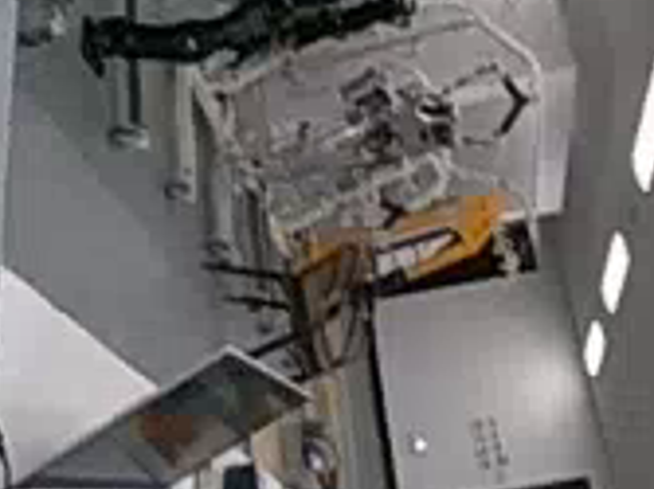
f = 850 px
Q: In terms of distance from the camera, does the spot at pixel (189, 111) exceed the spot at pixel (60, 1)?
A: Yes
Q: Which of the spot at pixel (189, 334) or the spot at pixel (123, 483) is the shorter distance from the camera?
A: The spot at pixel (123, 483)
Q: Distance of the spot at pixel (127, 299) from the lens? A rough figure will do. Write numbers in words.
A: Three hundred thirteen centimetres
Q: From where the camera sits, does the spot at pixel (84, 381) lie nearer than the spot at pixel (146, 154)?
A: Yes
Q: Please estimate how far the spot at pixel (60, 1) lies from the spot at pixel (146, 154). A rough figure will do. Write numbers in words.
A: Ninety-two centimetres
